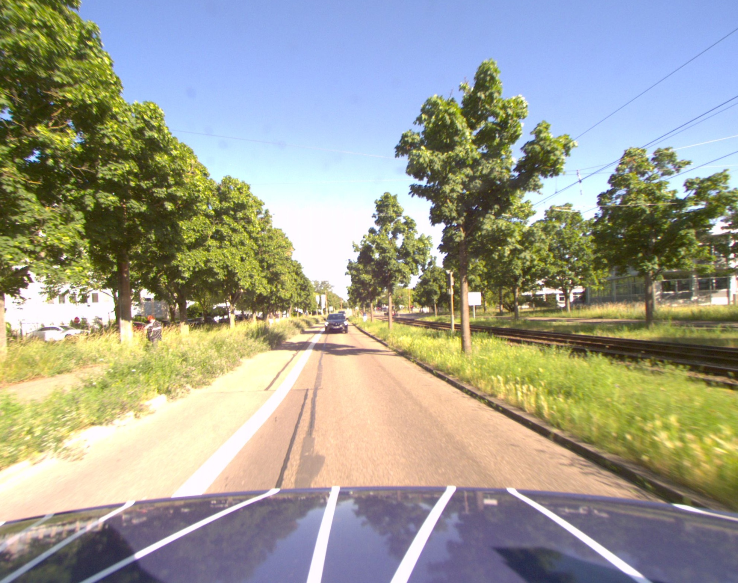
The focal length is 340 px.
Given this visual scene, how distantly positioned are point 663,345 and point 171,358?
1728 cm

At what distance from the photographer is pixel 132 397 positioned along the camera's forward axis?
18.2 ft

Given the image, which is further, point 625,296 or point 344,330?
point 625,296

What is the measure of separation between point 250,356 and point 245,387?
182 inches

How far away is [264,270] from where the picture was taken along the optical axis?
31.3 m

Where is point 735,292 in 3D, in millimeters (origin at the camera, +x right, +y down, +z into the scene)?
(41667, 340, 43816)

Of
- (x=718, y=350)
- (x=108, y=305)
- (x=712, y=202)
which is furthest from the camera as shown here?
(x=108, y=305)

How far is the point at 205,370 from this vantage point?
782 cm

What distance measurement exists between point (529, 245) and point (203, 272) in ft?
52.2

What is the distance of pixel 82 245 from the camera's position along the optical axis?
9.36 meters

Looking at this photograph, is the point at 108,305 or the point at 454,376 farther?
the point at 108,305

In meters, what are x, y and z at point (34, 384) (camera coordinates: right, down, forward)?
(-8.43, 2.32, 7.66)

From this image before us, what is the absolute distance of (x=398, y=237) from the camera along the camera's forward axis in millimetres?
23359

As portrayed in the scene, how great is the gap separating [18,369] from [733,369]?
1843cm

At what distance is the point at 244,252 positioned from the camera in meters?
19.2

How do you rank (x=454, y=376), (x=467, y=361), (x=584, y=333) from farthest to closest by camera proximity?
(x=584, y=333) > (x=467, y=361) > (x=454, y=376)

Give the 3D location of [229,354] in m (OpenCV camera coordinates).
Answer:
(-4.19, 1.89, 9.72)

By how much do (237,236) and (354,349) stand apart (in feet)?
33.2

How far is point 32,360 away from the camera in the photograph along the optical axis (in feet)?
24.7

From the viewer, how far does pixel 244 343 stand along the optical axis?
1160 cm

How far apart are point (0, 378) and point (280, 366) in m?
6.72

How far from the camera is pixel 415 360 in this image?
34.9 feet

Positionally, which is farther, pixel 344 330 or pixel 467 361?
pixel 344 330
